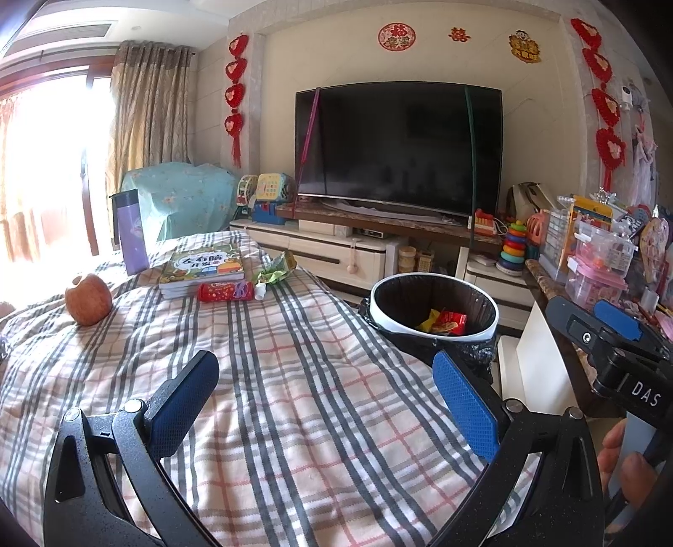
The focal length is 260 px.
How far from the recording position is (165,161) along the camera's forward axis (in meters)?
2.089

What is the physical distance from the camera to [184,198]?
5.288ft

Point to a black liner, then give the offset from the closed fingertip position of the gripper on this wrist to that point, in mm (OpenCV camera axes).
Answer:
(435,309), offset (211, 27, 327)

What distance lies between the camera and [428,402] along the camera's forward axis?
0.220 m

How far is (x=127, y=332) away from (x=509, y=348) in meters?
1.152

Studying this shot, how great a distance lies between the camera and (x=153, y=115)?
68.51 inches

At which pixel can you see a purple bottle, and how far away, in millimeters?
(131, 232), 446 millimeters

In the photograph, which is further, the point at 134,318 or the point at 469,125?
the point at 469,125

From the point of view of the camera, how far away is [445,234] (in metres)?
1.082

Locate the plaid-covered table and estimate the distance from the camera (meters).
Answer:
(294,378), 0.255 meters

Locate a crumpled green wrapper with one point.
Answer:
[277, 269]

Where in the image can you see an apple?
(88, 300)

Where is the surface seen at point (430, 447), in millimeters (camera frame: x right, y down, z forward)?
(91, 147, 174)

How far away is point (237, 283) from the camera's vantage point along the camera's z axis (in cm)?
40.1

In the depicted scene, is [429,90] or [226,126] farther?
[226,126]

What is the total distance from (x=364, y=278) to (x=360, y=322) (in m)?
1.031

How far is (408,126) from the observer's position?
3.707 feet

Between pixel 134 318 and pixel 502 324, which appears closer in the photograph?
pixel 134 318

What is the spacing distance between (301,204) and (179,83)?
206.2 cm

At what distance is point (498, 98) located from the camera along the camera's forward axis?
81.9 cm

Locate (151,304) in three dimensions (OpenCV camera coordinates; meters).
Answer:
(-0.296, 0.047, 0.373)

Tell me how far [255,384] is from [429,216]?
1.289 metres

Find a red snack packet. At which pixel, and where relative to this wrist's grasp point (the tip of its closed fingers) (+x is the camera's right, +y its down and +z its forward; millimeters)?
[224, 290], offset (-157, -13, 261)
